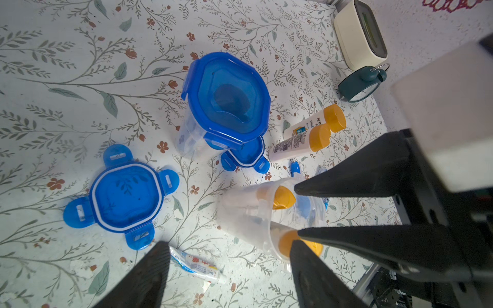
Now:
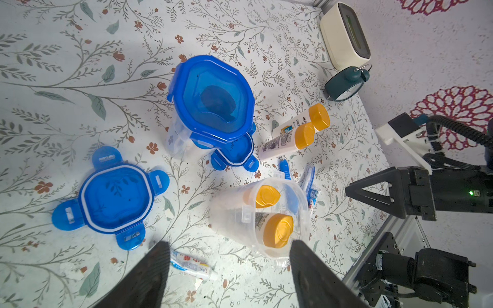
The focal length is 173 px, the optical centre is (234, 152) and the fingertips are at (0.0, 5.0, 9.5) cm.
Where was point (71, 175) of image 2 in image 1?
[82, 172]
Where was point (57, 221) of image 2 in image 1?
[68, 218]
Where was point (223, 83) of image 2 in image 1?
[238, 82]
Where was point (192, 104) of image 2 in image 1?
[207, 103]
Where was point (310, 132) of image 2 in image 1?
[326, 134]
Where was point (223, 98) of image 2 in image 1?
[237, 97]
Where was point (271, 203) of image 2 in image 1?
[285, 205]
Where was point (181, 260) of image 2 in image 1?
[189, 262]
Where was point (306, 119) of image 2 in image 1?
[320, 120]
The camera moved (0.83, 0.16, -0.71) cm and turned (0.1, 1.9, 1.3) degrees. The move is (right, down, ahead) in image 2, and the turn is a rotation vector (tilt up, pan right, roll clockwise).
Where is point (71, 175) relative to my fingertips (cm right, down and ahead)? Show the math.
Match in image 1: (82, 172)
Lens distortion: small
Without the rotation = (82, 172) rotated by (-0.1, -1.9, -1.3) degrees = (72, 177)
Shift in y = 177 − 175 = 2 px, too small to triangulate
Depth by eye ≈ 21.5 cm
Right of the camera ≈ -20.3 cm
Down from the camera ≈ 2.7 cm
From the fingertips = (right, down, depth) − fingertips = (-20.3, 2.7, 21.5) − (0.0, 5.0, 9.5) = (-20.3, -2.3, 12.0) cm
Between the fingers? no
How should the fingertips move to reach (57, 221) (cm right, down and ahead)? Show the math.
Match in image 1: (68, 218)
Lens distortion: small
Without the rotation = (68, 218) rotated by (-0.1, -1.9, -1.3) degrees = (58, 224)
Shift in y = 224 − 221 = 3 px, too small to triangulate
Depth by eye ≈ 19.4 cm
Right of the camera ≈ -20.0 cm
Down from the camera ≈ 7.3 cm
From the fingertips = (right, down, depth) − fingertips = (-20.0, 7.3, 19.4) − (0.0, 5.0, 9.5) = (-20.0, 2.3, 9.9) cm
Between the fingers? no
